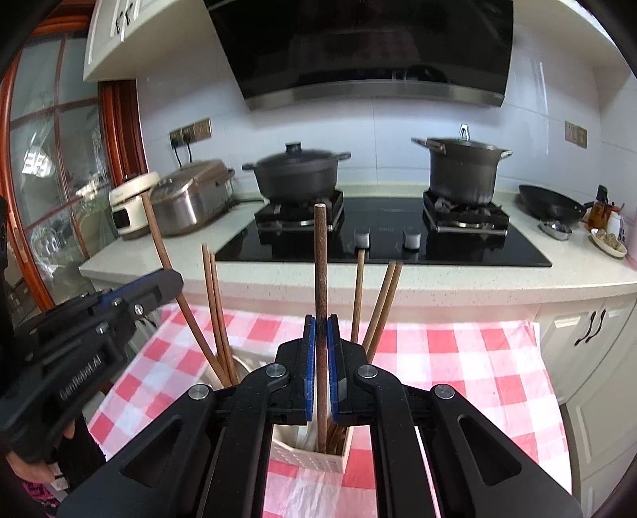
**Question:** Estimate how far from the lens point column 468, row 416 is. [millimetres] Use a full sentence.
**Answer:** Point column 468, row 416 appears at a camera distance of 53 millimetres.

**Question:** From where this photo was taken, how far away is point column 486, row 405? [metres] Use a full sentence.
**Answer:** The range from the camera to point column 486, row 405 is 0.257 metres.

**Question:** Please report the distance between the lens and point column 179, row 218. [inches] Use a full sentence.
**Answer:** The range from the camera to point column 179, row 218 is 27.3 inches.

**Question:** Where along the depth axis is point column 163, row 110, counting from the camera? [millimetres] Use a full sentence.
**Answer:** In camera coordinates, point column 163, row 110 has a depth of 853 millimetres.

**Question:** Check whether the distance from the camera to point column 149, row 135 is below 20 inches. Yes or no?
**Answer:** no

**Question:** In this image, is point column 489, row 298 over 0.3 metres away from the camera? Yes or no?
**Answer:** yes

